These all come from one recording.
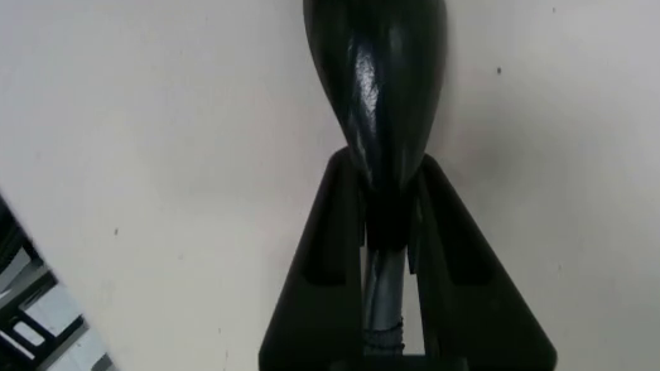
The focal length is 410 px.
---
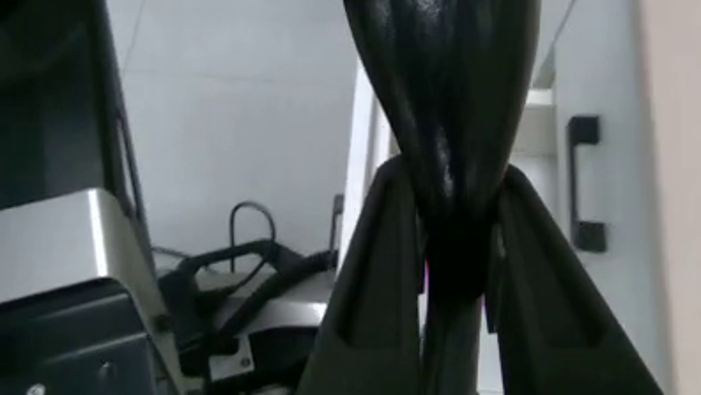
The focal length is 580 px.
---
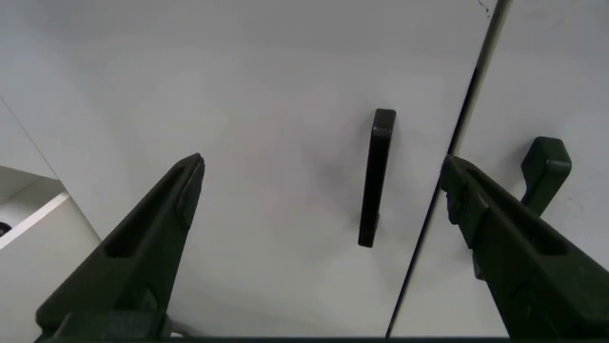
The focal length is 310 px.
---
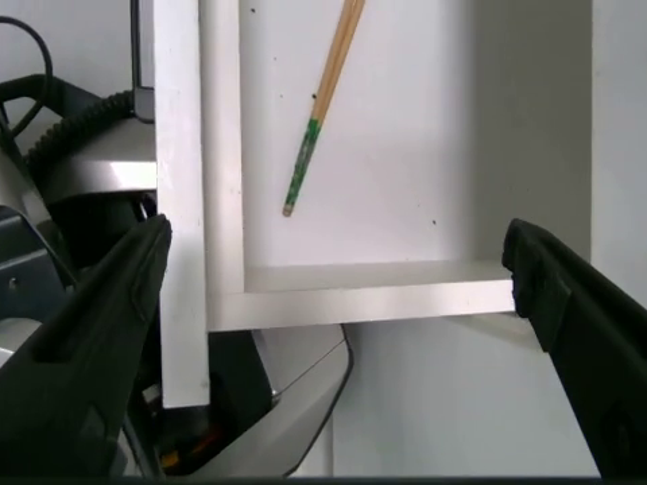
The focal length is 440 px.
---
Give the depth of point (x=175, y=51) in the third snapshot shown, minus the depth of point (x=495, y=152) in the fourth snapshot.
-6.4 in.
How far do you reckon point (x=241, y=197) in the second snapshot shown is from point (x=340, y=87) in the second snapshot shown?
About 12.0 in.
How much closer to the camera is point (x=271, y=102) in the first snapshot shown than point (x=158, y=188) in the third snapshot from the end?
45.0 in.
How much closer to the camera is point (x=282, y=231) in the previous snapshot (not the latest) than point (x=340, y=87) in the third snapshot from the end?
36.2 in.
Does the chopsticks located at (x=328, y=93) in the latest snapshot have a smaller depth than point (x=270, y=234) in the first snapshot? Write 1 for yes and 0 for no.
0
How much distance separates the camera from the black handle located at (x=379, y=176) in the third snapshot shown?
About 7.1 in.
